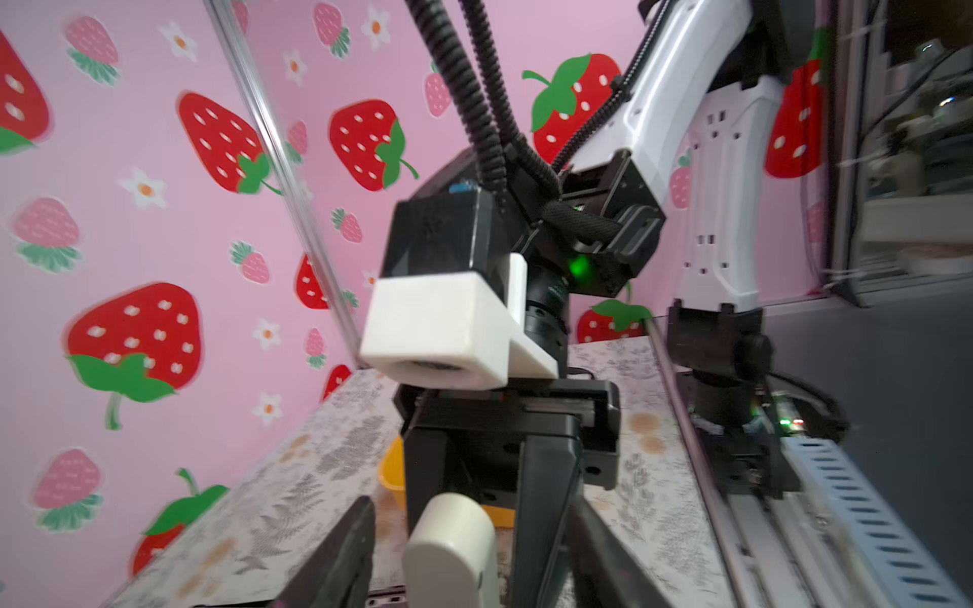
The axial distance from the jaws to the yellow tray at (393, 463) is 10 inches.
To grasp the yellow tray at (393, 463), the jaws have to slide left.
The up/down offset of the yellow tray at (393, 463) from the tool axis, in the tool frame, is 11 inches down.
